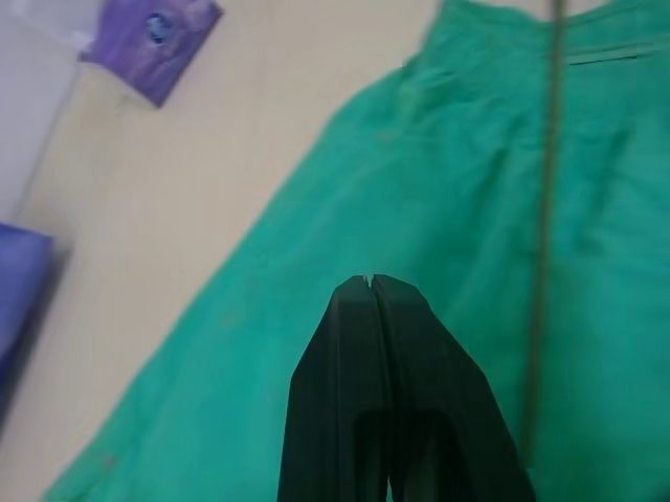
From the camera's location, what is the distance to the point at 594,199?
14.0 centimetres

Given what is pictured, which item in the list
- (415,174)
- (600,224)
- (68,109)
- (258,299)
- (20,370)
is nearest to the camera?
(600,224)

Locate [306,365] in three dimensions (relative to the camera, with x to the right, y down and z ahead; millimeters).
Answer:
(-5, 19, 70)

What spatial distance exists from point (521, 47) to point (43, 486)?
375 millimetres

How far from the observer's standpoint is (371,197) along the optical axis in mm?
172

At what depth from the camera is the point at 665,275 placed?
0.385 feet

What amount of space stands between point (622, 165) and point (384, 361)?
0.394ft

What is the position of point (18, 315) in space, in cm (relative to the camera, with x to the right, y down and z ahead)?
(-25.5, 5.0, 32.5)

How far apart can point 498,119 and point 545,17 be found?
0.238ft

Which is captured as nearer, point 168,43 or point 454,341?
point 454,341

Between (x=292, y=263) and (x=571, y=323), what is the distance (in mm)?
118

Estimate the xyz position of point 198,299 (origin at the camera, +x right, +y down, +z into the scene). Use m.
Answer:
(-0.081, 0.028, 0.242)

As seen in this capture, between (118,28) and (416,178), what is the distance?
0.336 m

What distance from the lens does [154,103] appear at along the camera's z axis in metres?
0.385

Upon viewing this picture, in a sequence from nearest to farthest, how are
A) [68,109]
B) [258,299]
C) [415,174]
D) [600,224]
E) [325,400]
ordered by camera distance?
[325,400]
[600,224]
[415,174]
[258,299]
[68,109]

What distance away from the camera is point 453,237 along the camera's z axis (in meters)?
0.153

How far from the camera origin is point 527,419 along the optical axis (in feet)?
0.413

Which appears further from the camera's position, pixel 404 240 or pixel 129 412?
pixel 129 412

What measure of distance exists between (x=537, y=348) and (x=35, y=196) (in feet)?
1.873

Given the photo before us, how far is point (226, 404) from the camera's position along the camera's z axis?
200mm

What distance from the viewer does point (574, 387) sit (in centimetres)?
12.2

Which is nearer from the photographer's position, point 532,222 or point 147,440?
point 532,222

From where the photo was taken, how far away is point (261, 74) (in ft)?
1.044
